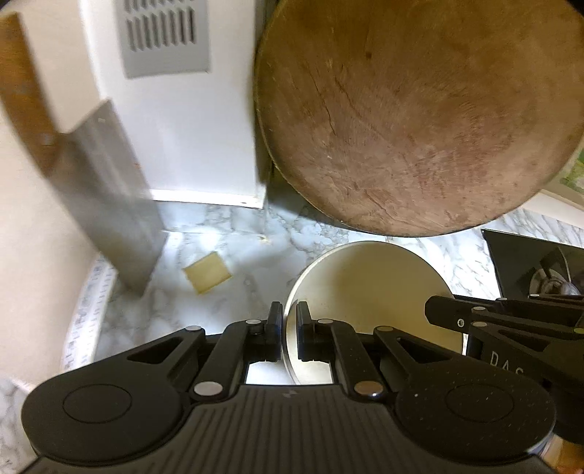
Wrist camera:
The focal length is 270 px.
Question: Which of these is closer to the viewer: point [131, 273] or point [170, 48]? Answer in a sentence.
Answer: The nearer one is point [170, 48].

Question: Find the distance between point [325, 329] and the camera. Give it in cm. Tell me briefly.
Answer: Approximately 10 centimetres.

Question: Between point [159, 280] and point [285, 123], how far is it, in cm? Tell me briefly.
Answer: Roughly 22 centimetres in a straight line.

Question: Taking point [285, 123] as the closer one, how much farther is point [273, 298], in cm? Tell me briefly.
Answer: 8 centimetres, approximately.

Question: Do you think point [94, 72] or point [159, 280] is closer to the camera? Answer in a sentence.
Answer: Point [94, 72] is nearer.

